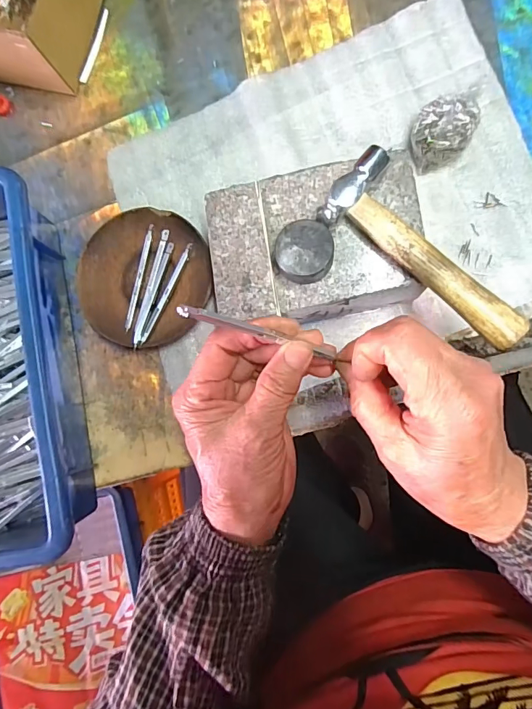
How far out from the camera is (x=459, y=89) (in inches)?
13.97

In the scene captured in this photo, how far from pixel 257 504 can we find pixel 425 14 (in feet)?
1.37

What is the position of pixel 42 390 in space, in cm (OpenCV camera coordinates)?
(-15.6, 2.5, 29.9)

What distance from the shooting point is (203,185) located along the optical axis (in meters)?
0.37

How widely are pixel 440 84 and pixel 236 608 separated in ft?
1.37

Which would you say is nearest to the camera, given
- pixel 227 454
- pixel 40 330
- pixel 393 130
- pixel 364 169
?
pixel 227 454

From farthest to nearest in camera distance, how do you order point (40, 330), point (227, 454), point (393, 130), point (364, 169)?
point (393, 130) → point (40, 330) → point (364, 169) → point (227, 454)

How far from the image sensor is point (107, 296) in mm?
370

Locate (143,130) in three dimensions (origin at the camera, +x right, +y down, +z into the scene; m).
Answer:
(-0.110, -0.202, 0.385)

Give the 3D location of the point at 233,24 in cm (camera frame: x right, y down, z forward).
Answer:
(-3.0, -29.7, 38.5)

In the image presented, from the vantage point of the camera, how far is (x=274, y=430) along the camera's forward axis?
0.23m

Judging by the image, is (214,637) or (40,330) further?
(40,330)

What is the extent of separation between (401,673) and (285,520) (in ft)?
0.34

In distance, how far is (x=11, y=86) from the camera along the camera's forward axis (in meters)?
0.41

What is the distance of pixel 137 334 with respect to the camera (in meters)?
0.35

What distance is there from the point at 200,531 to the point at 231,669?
0.261ft

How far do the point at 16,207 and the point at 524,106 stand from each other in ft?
1.34

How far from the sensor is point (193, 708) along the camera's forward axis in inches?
9.63

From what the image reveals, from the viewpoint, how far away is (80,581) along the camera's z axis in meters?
0.62

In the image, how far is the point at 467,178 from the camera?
0.35 m

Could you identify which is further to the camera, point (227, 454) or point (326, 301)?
point (326, 301)

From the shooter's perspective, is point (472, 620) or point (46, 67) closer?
point (472, 620)

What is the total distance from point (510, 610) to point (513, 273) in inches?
9.40
